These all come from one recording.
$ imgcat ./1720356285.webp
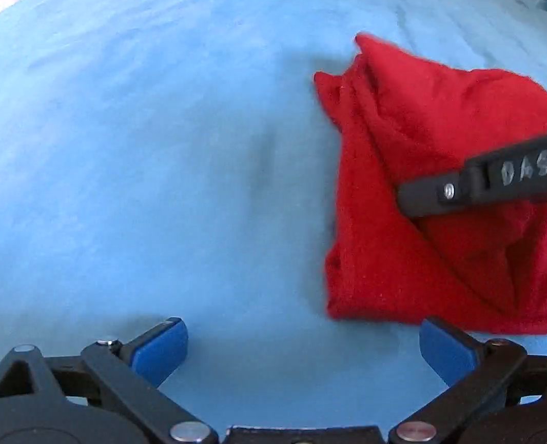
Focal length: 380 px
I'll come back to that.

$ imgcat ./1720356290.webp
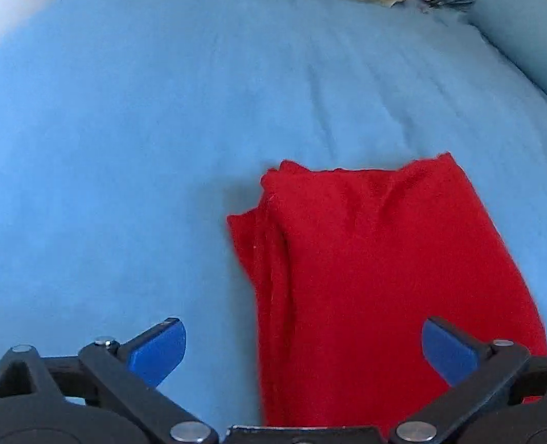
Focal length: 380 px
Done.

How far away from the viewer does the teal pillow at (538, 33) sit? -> Approx. 66.9 cm.
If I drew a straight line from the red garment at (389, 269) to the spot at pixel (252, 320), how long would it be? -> Approx. 10.7 cm.
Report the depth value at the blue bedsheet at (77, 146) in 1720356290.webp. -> Approx. 32.9 cm.
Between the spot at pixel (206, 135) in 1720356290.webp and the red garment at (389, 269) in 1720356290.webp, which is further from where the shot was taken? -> The spot at pixel (206, 135) in 1720356290.webp.
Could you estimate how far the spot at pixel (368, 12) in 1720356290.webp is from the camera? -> Approx. 82.8 cm.
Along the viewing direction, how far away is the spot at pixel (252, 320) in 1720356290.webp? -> Approx. 24.2 cm.
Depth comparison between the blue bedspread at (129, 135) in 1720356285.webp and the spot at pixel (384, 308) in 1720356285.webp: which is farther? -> The blue bedspread at (129, 135) in 1720356285.webp.
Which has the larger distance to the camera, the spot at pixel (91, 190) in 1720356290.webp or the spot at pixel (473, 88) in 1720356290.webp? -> The spot at pixel (473, 88) in 1720356290.webp.
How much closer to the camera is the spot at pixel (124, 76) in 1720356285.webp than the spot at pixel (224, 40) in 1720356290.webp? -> 29.3 cm.
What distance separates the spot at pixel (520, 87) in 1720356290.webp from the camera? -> Approx. 64.3 cm.
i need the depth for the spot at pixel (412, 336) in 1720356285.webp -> Approx. 15.0 cm.
